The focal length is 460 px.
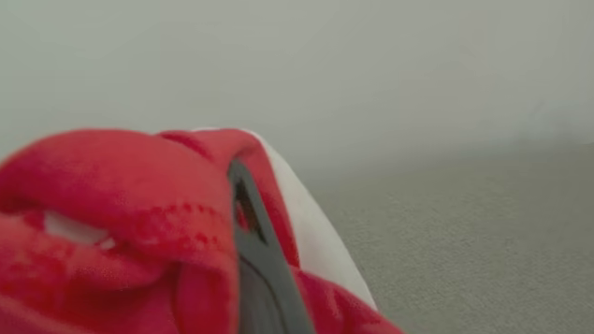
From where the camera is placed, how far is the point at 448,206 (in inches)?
16.98

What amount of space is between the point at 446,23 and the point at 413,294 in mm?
325

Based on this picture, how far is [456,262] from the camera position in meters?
0.371

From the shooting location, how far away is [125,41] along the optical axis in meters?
0.401

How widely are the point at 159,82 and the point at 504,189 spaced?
0.343 metres

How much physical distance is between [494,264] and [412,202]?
0.084 metres

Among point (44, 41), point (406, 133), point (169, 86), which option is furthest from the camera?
point (406, 133)

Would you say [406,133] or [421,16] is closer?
[421,16]

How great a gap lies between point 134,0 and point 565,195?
0.436 m

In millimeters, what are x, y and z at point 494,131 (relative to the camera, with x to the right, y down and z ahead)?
(258, -49, 657)

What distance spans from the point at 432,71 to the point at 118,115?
0.362 metres

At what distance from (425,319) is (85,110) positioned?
34.0 cm

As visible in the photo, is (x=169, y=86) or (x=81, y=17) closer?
(x=81, y=17)

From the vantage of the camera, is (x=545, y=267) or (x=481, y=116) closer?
(x=545, y=267)

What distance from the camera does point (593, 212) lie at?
0.448 meters

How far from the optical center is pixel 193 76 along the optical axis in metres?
0.445

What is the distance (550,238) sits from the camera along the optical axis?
1.344 ft

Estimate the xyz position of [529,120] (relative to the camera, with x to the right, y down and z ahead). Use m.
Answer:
(0.310, -0.065, 0.671)

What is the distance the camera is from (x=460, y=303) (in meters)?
0.334

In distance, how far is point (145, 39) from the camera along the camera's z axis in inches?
16.04

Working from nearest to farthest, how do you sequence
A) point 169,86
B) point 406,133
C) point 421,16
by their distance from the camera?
1. point 169,86
2. point 421,16
3. point 406,133

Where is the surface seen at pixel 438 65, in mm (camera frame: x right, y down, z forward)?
(160, -119, 559)

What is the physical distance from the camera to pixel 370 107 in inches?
21.79
